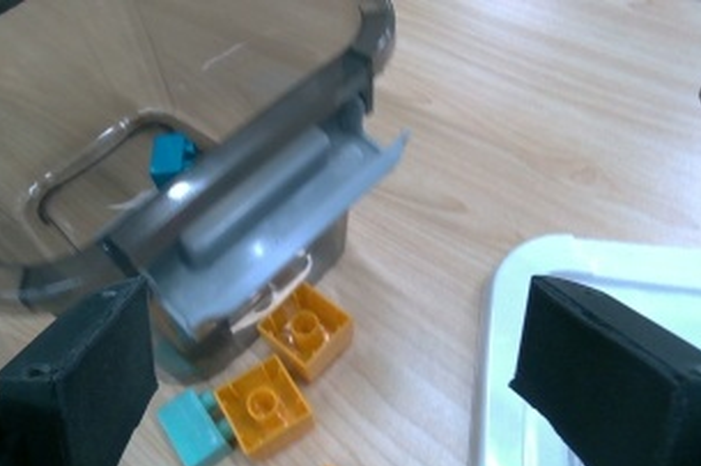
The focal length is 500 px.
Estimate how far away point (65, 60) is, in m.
0.308
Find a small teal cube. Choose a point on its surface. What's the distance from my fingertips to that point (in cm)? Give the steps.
Where the fingertips would meet: pixel (334, 304), depth ≈ 11.2 cm
Small teal cube: pixel (201, 432), depth ≈ 21.2 cm
Forward = object depth - fingertip depth = 21.2 - 11.2 = 10.0 cm
Right of the fingertips ≈ -4.9 cm
Down from the fingertips ≈ 6.1 cm
Distance = √(forward² + right² + down²) = √(10.0² + (-4.9)² + 6.1²) = 12.7 cm
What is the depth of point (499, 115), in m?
0.308
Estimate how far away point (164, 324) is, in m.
0.177
